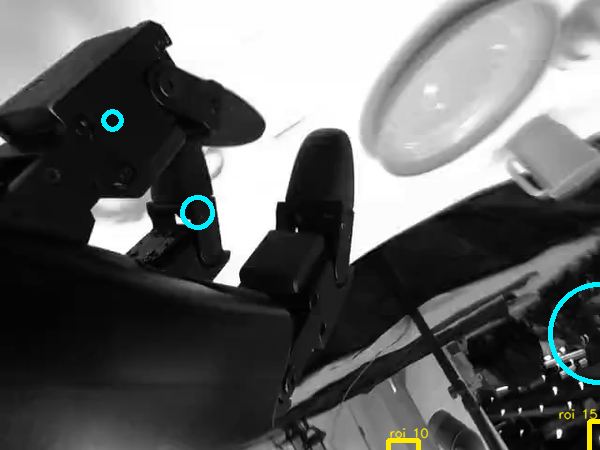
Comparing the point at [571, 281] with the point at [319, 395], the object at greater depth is the point at [571, 281].
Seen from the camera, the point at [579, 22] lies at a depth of 34.5 centimeters.
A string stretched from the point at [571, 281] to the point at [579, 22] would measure 343.2 centimeters.
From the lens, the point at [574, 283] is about 304.1 centimeters away.
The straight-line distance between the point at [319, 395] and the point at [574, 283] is 305.6 centimeters.
